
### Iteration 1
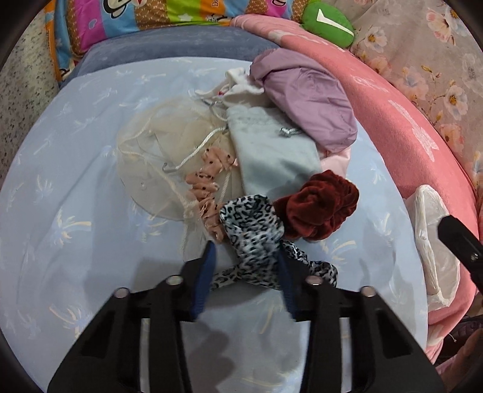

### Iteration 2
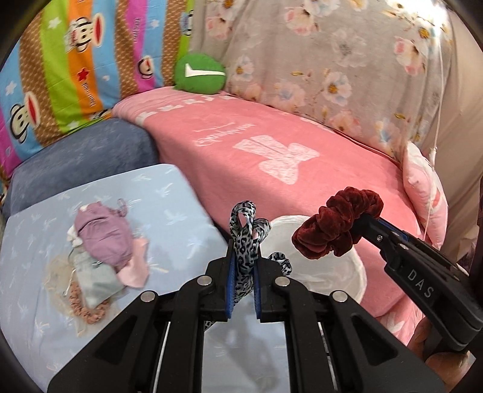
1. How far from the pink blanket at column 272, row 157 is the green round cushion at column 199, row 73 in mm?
Around 892 millimetres.
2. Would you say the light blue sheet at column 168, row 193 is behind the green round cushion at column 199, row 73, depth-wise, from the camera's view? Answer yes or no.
No.
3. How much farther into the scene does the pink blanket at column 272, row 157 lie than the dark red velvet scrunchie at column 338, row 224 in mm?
402 millimetres farther.
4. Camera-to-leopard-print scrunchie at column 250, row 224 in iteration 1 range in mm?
113 millimetres, roughly.
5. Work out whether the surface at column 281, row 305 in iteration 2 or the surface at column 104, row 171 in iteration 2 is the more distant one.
The surface at column 104, row 171 in iteration 2 is further away.
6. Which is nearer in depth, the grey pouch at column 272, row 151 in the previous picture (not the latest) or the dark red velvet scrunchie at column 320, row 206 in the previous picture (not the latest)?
That would be the dark red velvet scrunchie.
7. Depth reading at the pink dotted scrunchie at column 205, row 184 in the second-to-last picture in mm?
Close to 132 millimetres.
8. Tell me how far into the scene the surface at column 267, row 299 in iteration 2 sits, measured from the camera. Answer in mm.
I'd estimate 70 millimetres.
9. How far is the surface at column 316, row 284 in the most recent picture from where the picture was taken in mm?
451 millimetres from the camera.
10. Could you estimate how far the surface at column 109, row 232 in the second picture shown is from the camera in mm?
It's about 225 millimetres away.
